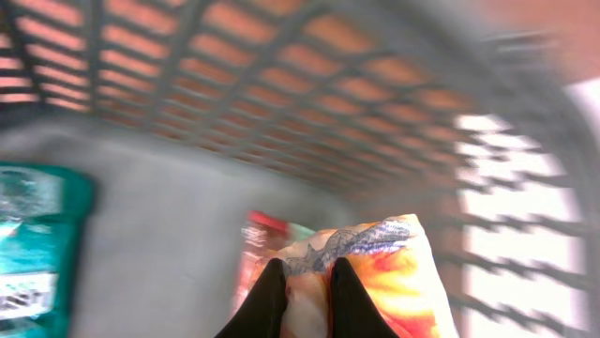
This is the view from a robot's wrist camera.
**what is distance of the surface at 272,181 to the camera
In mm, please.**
approx. 337 mm

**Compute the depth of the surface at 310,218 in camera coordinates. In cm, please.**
approx. 36.2 cm

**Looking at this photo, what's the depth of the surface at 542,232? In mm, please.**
approx. 206 mm

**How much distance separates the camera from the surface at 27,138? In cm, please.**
approx. 22.6 cm

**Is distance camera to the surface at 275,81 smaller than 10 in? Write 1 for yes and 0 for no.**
1

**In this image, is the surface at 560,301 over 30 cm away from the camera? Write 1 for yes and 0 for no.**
0

